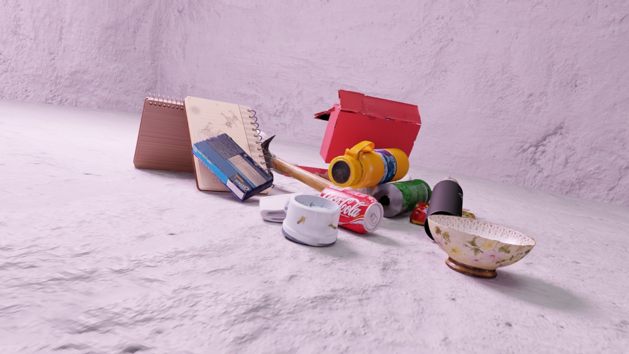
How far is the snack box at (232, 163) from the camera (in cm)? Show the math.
Edges: (204, 139), (260, 193)
Real size parallel to the image plane ≈ 14.8 cm
Apparent size = √((260 − 204)² + (193 − 139)²) = 78 px
Focal length ≈ 450 px
Distance = focal length × real size / apparent size = 450 × 14.8 / 78 = 85.4 cm
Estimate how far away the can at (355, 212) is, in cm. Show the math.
Edges: (320, 195), (383, 215)
Real size parallel to the image plane ≈ 11.2 cm
Apparent size = √((383 − 320)² + (215 − 195)²) = 66 px
Distance = focal length × real size / apparent size = 450 × 11.2 / 66 = 76.4 cm
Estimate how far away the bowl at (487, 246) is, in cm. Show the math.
Edges: (427, 218), (534, 245)
Real size parallel to the image plane ≈ 15.8 cm
Apparent size = √((534 − 427)² + (245 − 218)²) = 110 px
Distance = focal length × real size / apparent size = 450 × 15.8 / 110 = 64.6 cm
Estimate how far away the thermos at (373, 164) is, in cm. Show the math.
Edges: (327, 171), (408, 157)
Real size parallel to the image plane ≈ 16.9 cm
Apparent size = √((408 − 327)² + (171 − 157)²) = 82 px
Distance = focal length × real size / apparent size = 450 × 16.9 / 82 = 92.7 cm
